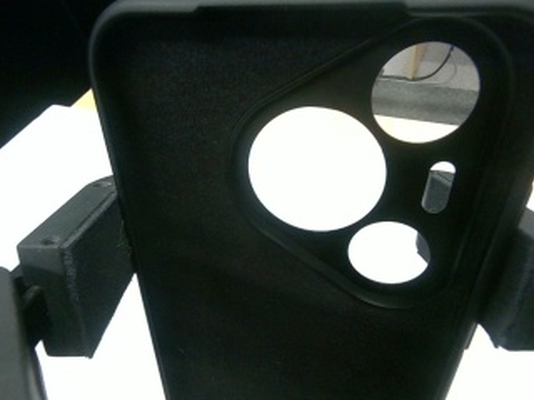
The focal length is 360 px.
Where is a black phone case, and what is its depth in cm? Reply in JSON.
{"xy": [276, 327], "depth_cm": 8.6}
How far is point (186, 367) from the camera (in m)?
0.095
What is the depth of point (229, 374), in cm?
9.4
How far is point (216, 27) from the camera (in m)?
0.061
